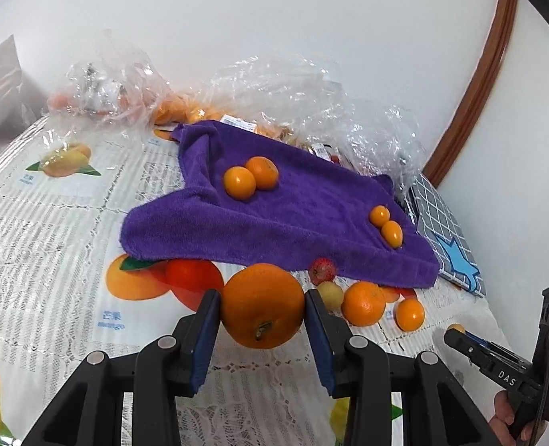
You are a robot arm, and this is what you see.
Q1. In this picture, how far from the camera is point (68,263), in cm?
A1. 11.9 cm

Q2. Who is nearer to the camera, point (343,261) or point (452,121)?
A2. Point (343,261)

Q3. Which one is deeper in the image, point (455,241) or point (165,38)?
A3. Point (455,241)

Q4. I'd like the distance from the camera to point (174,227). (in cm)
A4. 15.8 cm

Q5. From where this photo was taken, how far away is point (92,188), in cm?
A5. 17.6 cm

